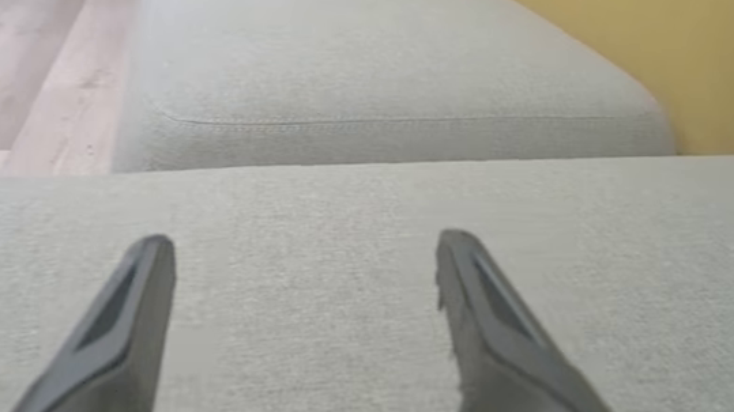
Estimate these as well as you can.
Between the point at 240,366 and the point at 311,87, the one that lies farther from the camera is the point at 311,87.
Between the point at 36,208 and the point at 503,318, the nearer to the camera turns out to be the point at 503,318.
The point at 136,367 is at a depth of 82 mm.
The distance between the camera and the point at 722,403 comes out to 274 mm.
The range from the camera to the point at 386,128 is 620 mm.
